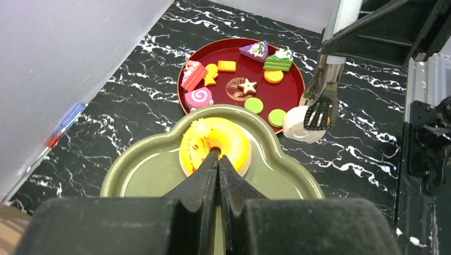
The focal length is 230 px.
Distance the end effector must still advance to draw level with the yellow donut @ 231,143?
(1) 4.2 centimetres (2) 2.0 centimetres
(1)
Tell me if the tool tip is pointed at the yellow donut @ 231,143 with no more than 3 centimetres of miss.
(1) Yes (2) No
(2)
